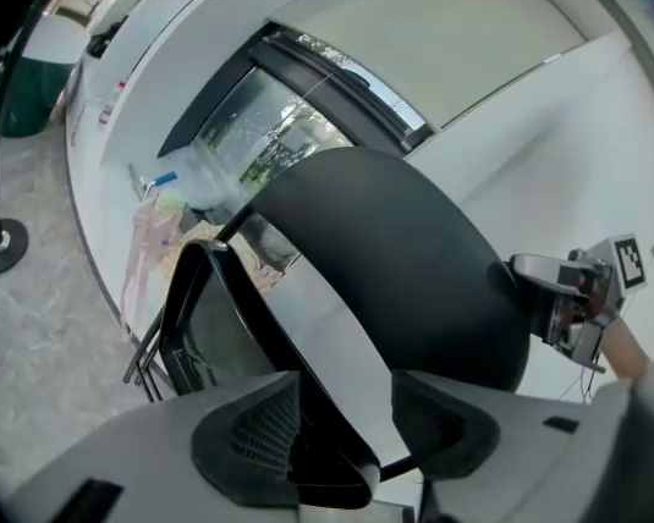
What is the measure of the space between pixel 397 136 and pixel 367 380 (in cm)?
62.9

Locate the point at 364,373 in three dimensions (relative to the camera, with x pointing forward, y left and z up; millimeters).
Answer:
(319, -72, -221)

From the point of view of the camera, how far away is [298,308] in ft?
1.04

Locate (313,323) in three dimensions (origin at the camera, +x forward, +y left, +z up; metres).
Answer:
(0.316, 0.025, -0.109)

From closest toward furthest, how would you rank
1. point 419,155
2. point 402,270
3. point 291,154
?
point 402,270, point 419,155, point 291,154

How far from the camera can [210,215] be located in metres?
0.60

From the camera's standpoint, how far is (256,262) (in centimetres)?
48.6

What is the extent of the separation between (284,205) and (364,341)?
0.26 m

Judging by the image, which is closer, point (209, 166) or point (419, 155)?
point (419, 155)

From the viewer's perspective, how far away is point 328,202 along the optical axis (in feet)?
0.74

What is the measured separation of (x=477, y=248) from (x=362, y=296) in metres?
0.15

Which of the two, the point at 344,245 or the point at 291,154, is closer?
the point at 344,245

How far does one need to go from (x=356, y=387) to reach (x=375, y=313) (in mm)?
238

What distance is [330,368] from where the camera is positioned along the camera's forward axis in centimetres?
33.0

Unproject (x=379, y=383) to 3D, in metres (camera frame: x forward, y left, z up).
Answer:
(0.318, -0.103, -0.248)

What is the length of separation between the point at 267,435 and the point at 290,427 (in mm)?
24

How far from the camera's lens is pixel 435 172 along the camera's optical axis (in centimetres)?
22.5

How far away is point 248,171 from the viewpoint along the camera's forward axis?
64.7cm

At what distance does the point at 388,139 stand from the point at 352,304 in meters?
0.49

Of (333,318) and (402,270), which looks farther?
(333,318)

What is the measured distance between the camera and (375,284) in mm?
205

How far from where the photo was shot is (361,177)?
8.53 inches

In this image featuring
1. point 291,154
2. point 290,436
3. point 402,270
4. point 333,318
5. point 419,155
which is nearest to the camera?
point 290,436
